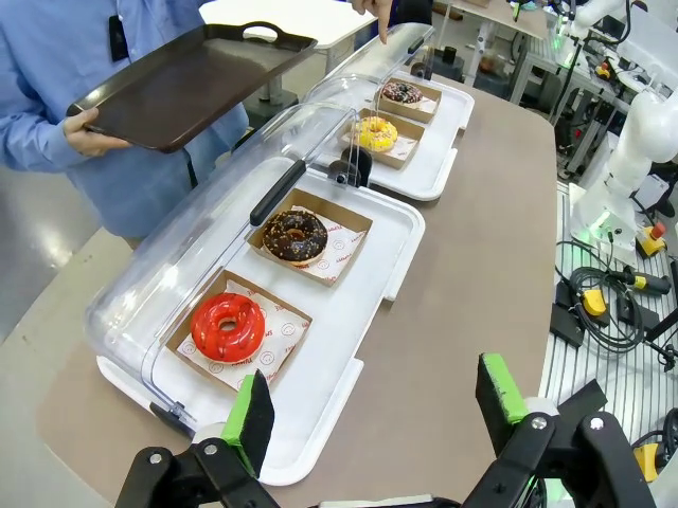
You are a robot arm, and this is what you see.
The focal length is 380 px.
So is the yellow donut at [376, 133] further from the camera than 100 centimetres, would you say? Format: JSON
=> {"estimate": false}
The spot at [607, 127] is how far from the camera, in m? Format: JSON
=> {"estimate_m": 1.823}
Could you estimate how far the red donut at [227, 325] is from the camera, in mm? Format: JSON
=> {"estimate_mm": 451}
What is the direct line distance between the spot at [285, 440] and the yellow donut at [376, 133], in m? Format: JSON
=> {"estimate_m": 0.562}
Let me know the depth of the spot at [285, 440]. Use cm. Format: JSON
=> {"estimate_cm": 39.7}
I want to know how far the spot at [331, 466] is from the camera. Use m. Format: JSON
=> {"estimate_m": 0.394}
